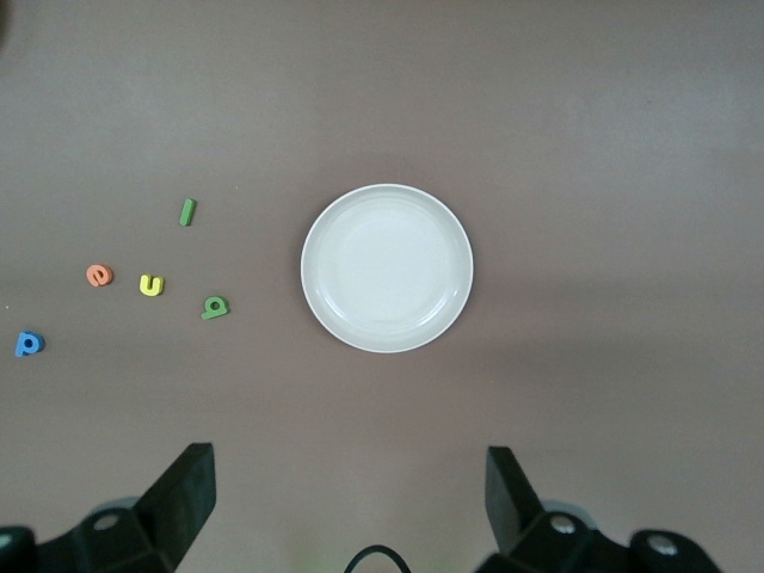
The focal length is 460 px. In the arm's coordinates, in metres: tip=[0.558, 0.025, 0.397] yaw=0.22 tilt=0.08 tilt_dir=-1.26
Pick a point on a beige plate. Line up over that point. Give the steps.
Beige plate: pixel (387, 267)
Going straight down, the gripper lands at: (369, 272)
Gap right in the picture ≈ 0.021 m
Gap up in the picture ≈ 0.006 m
Picture right, in the arm's axes = (cos(yaw), sin(yaw)) = (cos(0.22), sin(0.22)) = (0.976, 0.218)
Picture up, in the arm's axes = (-sin(yaw), cos(yaw)) = (-0.218, 0.976)
Move = gap right × picture right + gap up × picture up = 0.021 × (0.976, 0.218) + 0.006 × (-0.218, 0.976) = (0.019, 0.010) m
Goal = tip + move = (0.558, 0.025) + (0.019, 0.010) = (0.577, 0.035) m
Length of the move = √(0.019² + 0.010²) = 0.021 m
Lined up already (within 0.02 m)? 0.021 ≥ 0.02, so no
